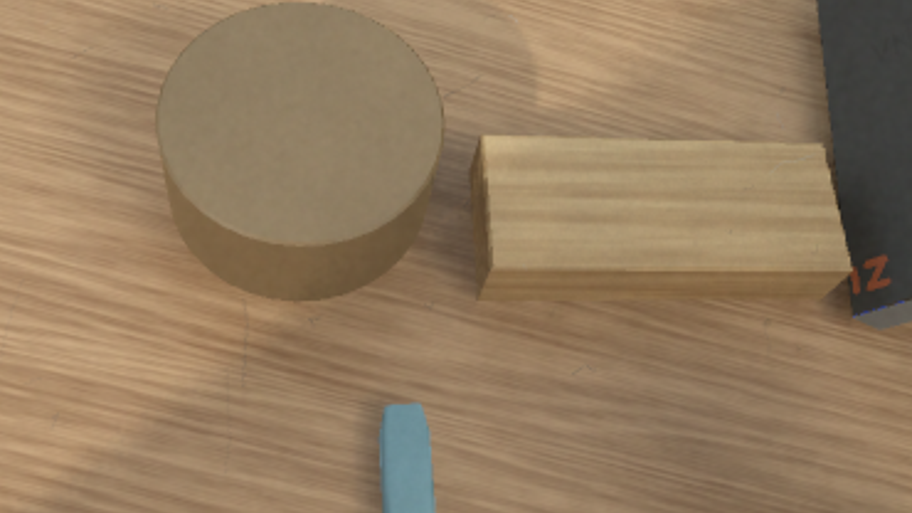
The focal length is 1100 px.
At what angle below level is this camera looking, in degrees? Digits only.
65

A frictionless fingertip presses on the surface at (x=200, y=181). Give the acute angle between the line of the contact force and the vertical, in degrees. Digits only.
0

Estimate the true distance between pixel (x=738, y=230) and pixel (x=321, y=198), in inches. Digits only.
3.9

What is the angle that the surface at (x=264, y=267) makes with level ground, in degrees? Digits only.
90

